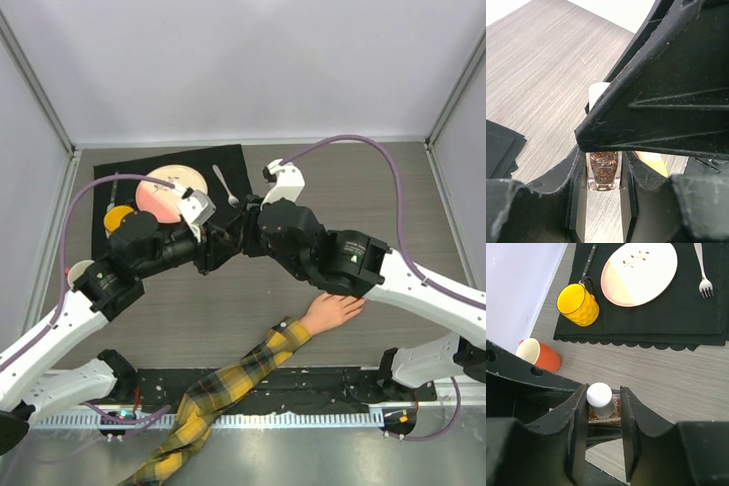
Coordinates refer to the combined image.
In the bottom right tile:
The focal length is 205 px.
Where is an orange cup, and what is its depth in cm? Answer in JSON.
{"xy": [540, 355], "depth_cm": 50.0}
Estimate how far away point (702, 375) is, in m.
0.42
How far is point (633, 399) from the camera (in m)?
0.12
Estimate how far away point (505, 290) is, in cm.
62.8
